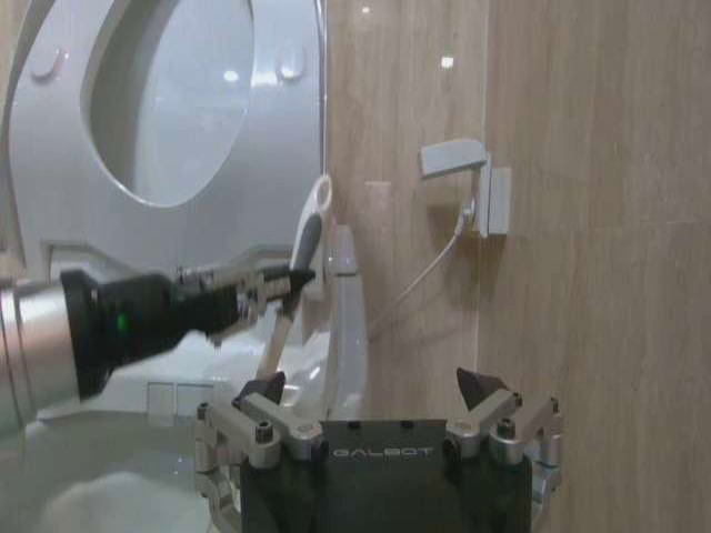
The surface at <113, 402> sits 0.421 m from the camera.
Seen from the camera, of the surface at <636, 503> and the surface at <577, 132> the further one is the surface at <577, 132>.
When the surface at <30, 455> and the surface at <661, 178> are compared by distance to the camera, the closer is the surface at <661, 178>.
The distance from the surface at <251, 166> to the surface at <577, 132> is 0.367 m.
